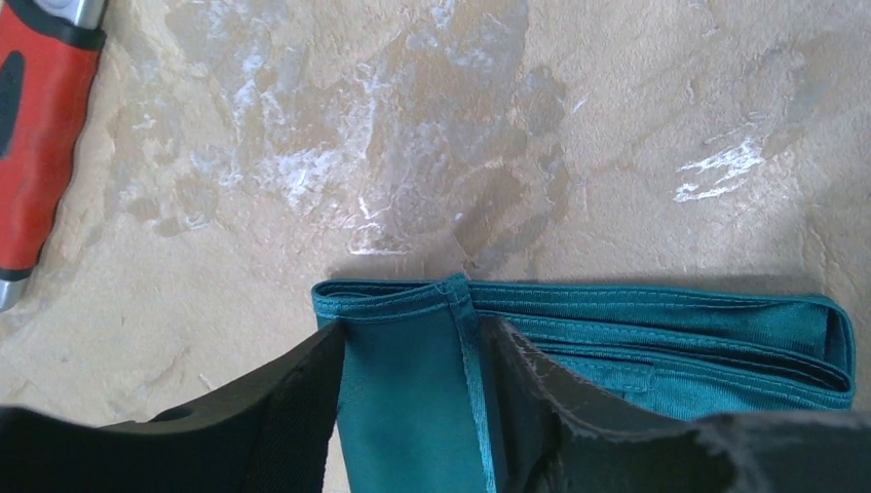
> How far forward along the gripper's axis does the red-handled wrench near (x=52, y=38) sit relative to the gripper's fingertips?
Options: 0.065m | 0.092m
0.065m
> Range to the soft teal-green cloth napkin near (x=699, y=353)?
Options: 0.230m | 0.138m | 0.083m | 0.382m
0.138m
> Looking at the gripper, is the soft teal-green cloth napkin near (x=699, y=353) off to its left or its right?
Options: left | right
right
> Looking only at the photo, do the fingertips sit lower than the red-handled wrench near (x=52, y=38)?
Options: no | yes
yes
